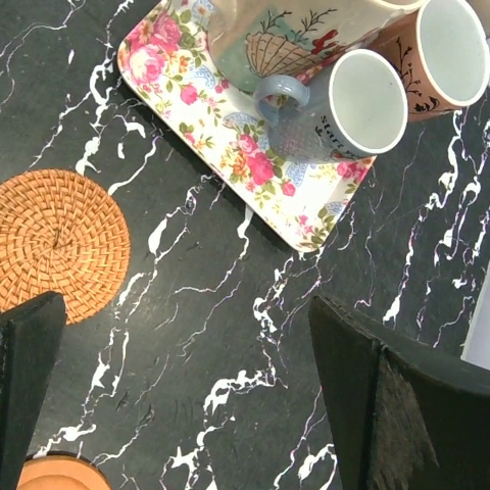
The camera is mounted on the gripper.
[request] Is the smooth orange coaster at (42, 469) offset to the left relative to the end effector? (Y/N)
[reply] Y.
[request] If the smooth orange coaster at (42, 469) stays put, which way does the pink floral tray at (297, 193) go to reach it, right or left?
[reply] left
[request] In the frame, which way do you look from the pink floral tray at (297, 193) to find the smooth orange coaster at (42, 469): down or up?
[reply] down
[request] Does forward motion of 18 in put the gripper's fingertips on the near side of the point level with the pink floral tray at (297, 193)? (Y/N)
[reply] N.
